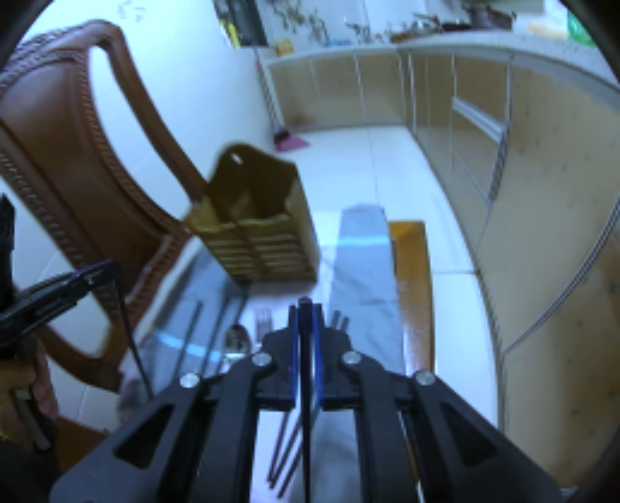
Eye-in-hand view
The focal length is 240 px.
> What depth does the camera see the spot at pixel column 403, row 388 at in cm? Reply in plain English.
It's 6.2 centimeters away.
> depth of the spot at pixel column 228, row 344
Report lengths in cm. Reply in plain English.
That's 28.9 centimeters.
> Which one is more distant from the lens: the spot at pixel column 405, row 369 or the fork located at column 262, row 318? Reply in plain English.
I think the fork located at column 262, row 318.
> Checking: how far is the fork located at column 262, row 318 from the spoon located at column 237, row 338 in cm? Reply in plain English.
Around 4.8 centimeters, point to point.
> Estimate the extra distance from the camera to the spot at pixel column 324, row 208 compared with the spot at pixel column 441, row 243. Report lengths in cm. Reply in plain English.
It's 32.6 centimeters deeper.
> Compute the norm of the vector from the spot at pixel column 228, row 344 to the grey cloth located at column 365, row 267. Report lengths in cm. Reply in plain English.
It's about 21.7 centimeters.
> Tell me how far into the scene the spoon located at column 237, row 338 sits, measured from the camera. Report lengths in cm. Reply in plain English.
28.9 centimeters or so.
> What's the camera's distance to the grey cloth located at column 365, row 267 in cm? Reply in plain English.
That's 33.1 centimeters.
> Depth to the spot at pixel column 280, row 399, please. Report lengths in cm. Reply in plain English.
The depth is 6.1 centimeters.
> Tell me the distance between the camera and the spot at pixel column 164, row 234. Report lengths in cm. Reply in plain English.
Maybe 35.0 centimeters.
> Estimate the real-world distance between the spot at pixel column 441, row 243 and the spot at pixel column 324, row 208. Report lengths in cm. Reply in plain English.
Around 59.7 centimeters.
